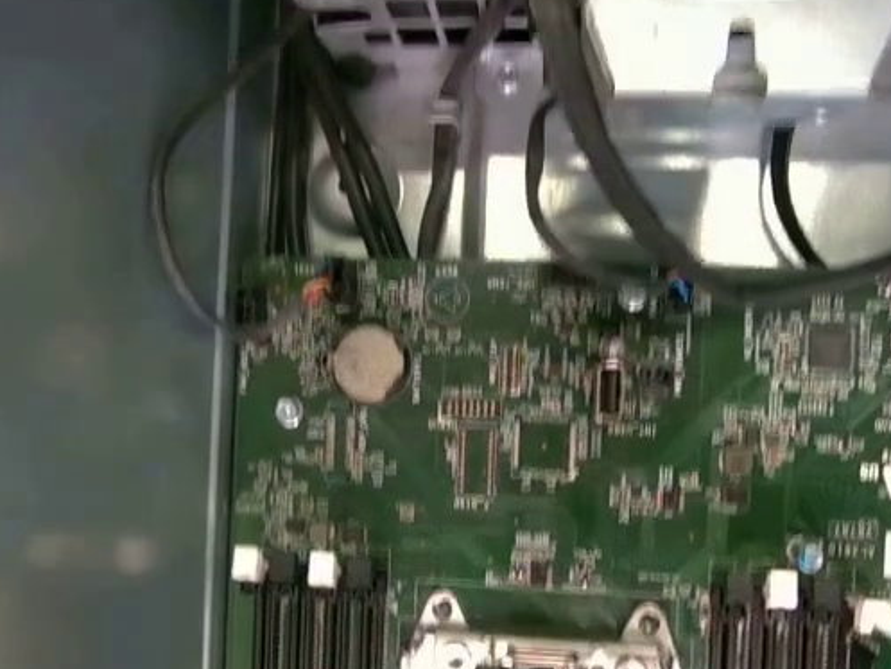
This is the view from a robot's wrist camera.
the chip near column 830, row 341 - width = 1.2 cm
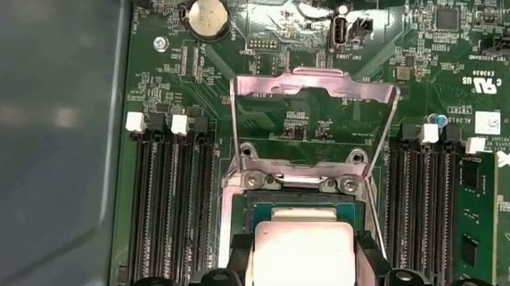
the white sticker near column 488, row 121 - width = 1.3 cm
